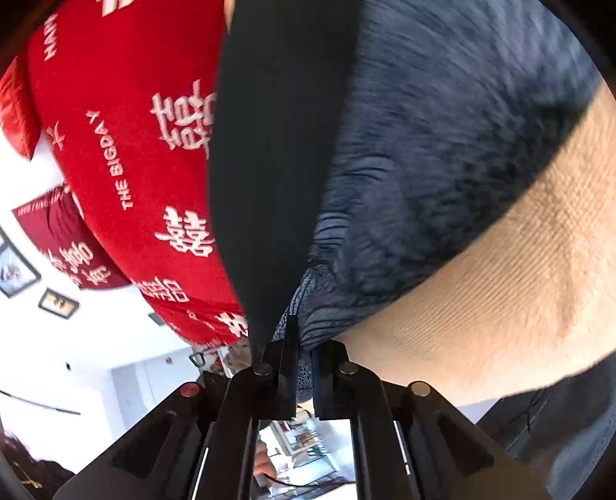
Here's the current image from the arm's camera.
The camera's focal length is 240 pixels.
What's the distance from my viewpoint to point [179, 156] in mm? That's 430 mm.
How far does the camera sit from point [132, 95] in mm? It's about 283 mm away.
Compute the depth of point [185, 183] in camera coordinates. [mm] That's 491 mm.
